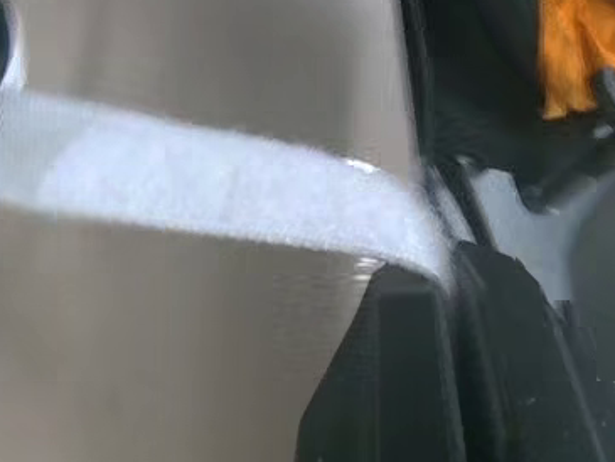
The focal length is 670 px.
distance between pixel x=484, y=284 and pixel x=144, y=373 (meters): 0.108
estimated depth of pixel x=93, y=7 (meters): 0.206
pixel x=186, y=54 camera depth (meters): 0.216
